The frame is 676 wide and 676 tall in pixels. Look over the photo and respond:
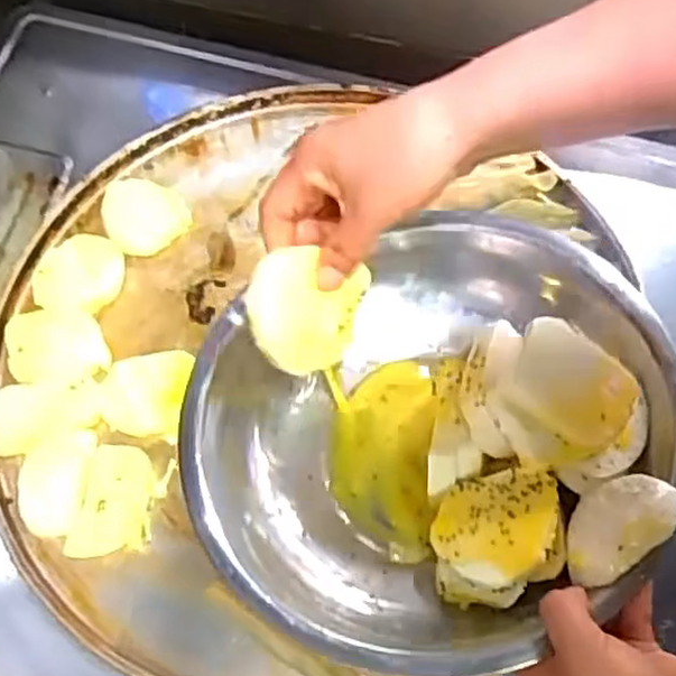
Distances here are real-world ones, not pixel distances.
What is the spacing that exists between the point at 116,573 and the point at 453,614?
0.913ft

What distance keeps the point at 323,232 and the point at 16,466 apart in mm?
327

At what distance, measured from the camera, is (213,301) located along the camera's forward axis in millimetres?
662

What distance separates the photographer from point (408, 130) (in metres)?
0.38

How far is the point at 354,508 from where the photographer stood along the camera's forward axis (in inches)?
18.44

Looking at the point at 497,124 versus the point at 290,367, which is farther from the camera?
the point at 290,367

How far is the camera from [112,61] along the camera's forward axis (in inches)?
33.21

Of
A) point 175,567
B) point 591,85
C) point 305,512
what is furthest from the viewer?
point 175,567

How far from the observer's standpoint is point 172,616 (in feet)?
1.81

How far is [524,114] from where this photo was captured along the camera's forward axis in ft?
1.21

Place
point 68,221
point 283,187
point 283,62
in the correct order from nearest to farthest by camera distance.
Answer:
point 283,187, point 68,221, point 283,62

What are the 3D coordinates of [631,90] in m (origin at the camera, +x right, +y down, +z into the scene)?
(0.136, -0.114, 0.356)

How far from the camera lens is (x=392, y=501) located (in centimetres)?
46.9

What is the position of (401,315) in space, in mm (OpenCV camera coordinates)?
(42, -14, 495)

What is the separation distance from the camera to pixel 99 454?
0.59m

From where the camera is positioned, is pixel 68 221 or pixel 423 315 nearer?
pixel 423 315

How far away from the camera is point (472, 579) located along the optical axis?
397 millimetres

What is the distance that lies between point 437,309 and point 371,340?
47mm

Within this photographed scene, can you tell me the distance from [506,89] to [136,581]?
16.51 inches

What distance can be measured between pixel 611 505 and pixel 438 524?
0.10 meters

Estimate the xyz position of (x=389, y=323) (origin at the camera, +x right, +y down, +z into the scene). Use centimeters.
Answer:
(3.4, -0.9, 49.8)

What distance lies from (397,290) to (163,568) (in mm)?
274

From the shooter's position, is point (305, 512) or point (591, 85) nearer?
point (591, 85)
